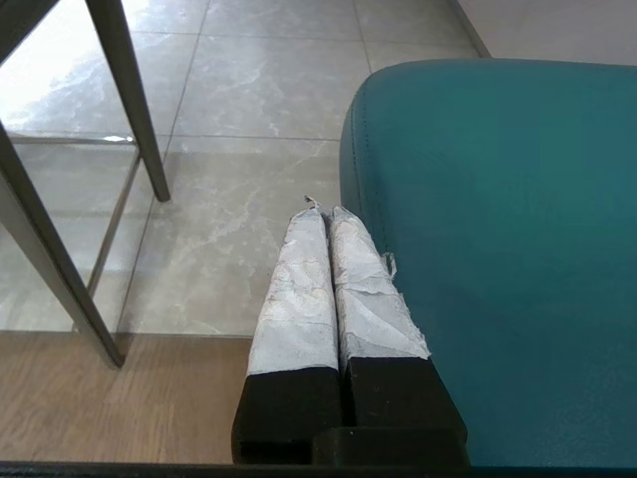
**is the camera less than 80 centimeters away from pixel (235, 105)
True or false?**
false

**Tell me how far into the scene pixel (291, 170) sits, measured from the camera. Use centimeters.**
112.0 centimeters

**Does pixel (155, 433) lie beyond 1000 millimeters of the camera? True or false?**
false

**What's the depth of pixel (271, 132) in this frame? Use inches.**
47.9 inches

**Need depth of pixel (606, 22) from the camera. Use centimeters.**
92.3 centimeters

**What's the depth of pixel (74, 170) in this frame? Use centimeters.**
105.2 centimeters

